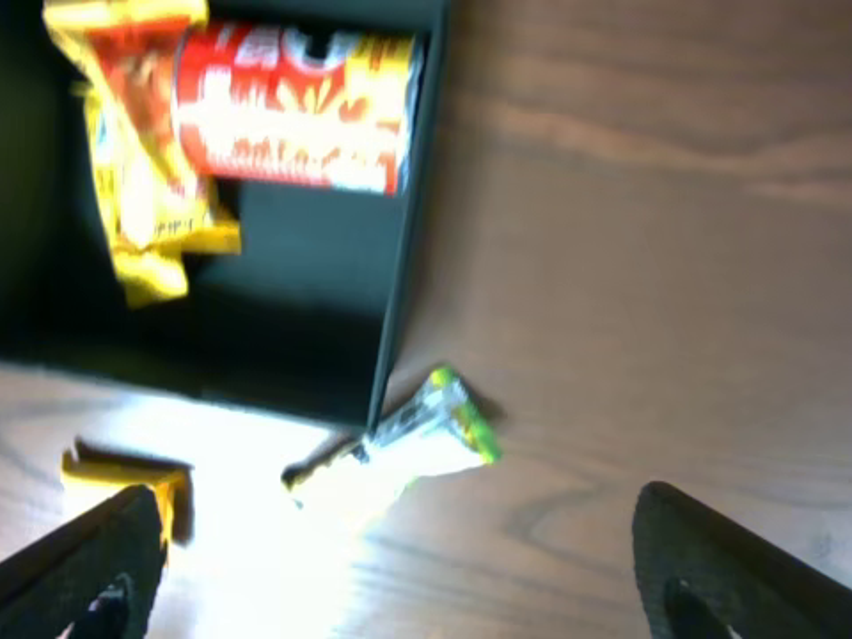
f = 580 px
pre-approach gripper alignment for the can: 4.0 centimeters to the left / 5.4 centimeters up.
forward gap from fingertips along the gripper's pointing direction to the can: 17.9 centimeters.
